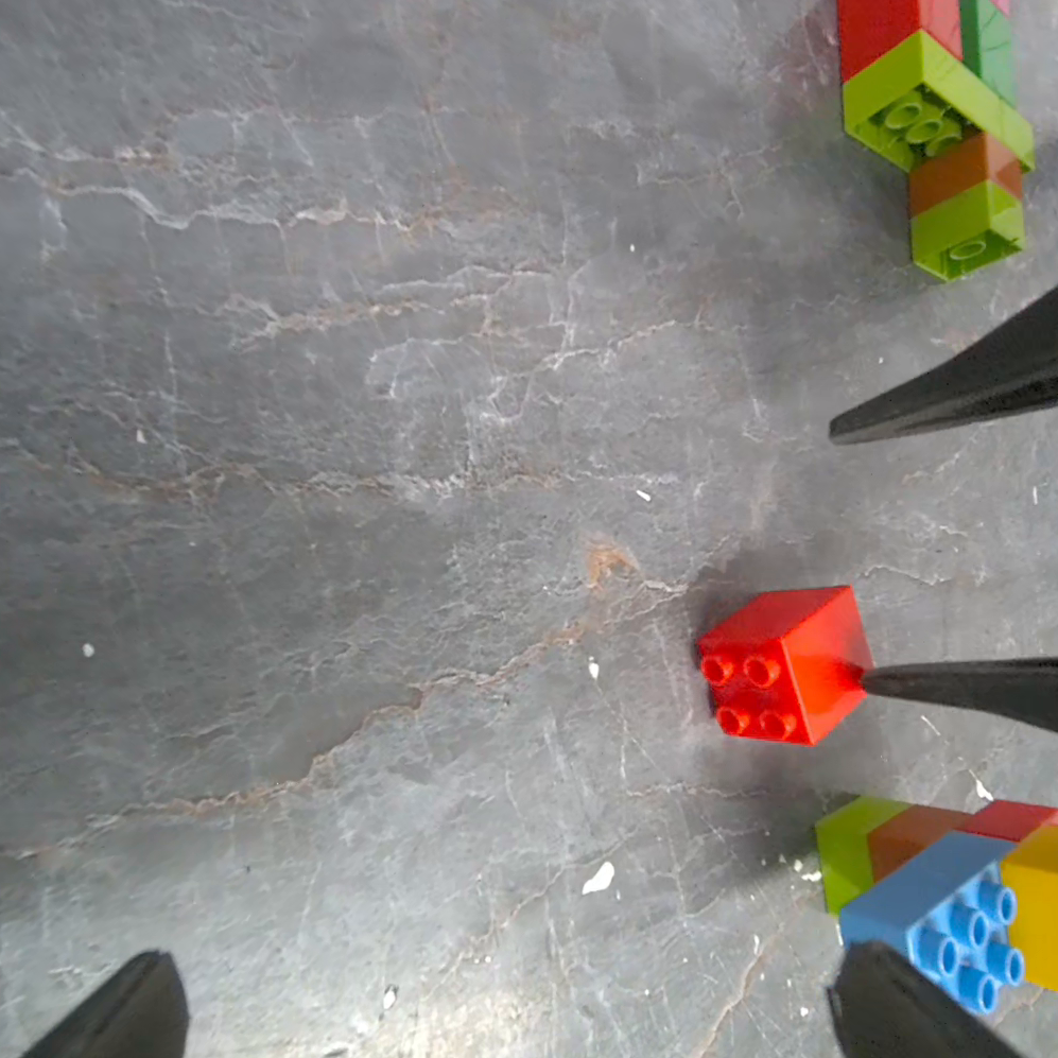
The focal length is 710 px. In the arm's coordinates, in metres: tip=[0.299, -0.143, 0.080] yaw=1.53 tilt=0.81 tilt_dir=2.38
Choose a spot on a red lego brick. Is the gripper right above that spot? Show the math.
Red lego brick: pixel (790, 654)
Spot straight below the gripper: (313, 871)
Gap right in the picture ≈ 0.122 m
Gap up in the picture ≈ 0.044 m
Picture right, in the arm's axes = (cos(yaw), sin(yaw)) = (cos(1.53), sin(1.53)) = (0.041, 0.999)
Picture up, in the arm's axes = (-sin(yaw), cos(yaw)) = (-0.999, 0.041)
Move = gap right * picture right + gap up * picture up = 0.122 * (0.041, 0.999) + 0.044 * (-0.999, 0.041) = (-0.039, 0.124) m
Target = tip + move = (0.299, -0.143) + (-0.039, 0.124) = (0.260, -0.019) m
Distance to move = sqrt((-0.039)^2 + 0.124^2) = 0.130 m
Lined up (within 0.02 m)? 0.130 >= 0.02, so no
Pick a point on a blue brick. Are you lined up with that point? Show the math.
Blue brick: pixel (938, 911)
Spot straight below the gripper: (313, 871)
Gap right in the picture ≈ 0.145 m
Gap up in the picture ≈ -0.018 m
Picture right, in the arm's axes = (cos(yaw), sin(yaw)) = (cos(1.53), sin(1.53)) = (0.041, 0.999)
Picture up, in the arm's axes = (-sin(yaw), cos(yaw)) = (-0.999, 0.041)
Move = gap right * picture right + gap up * picture up = 0.145 * (0.041, 0.999) + (-0.018) * (-0.999, 0.041) = (0.024, 0.144) m
Target = tip + move = (0.299, -0.143) + (0.024, 0.144) = (0.323, 0.001) m
Distance to move = sqrt(0.024^2 + 0.144^2) = 0.146 m
Lined up (within 0.02 m)? 0.146 >= 0.02, so no
